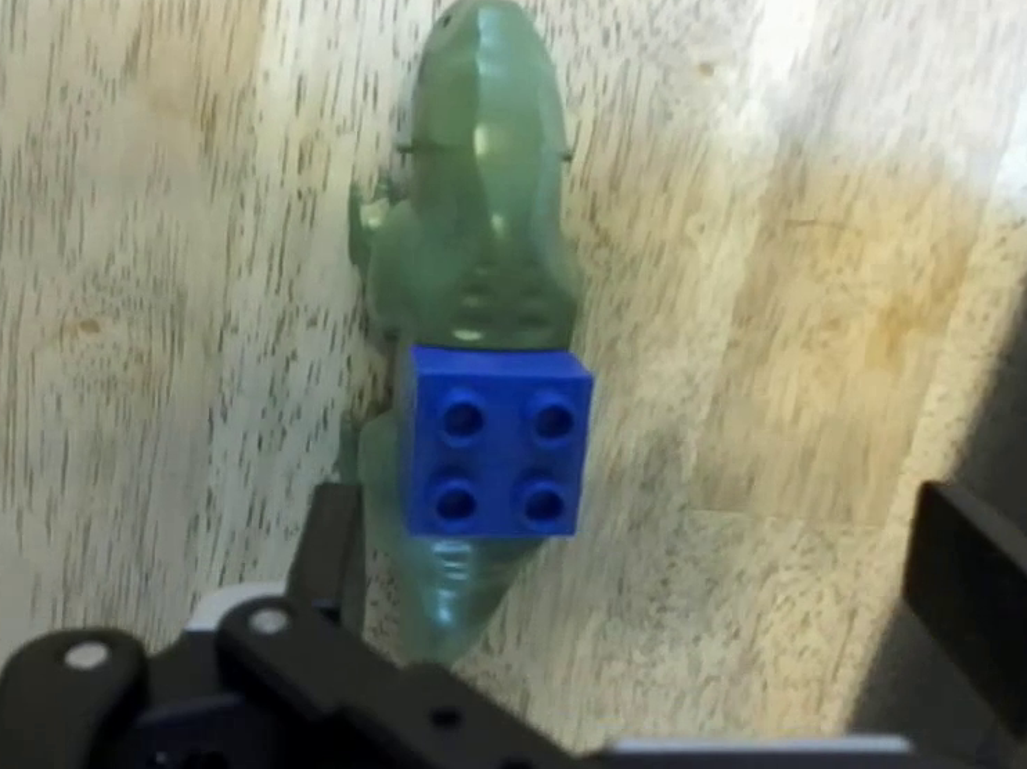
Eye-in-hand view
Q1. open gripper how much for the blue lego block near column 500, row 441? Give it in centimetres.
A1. approximately 3.5 cm

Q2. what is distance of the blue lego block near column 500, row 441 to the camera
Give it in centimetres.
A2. approximately 19.7 cm

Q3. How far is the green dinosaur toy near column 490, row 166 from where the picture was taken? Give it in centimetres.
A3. approximately 19.4 cm

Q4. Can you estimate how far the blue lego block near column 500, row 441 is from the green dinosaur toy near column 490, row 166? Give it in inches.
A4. approximately 2.1 in

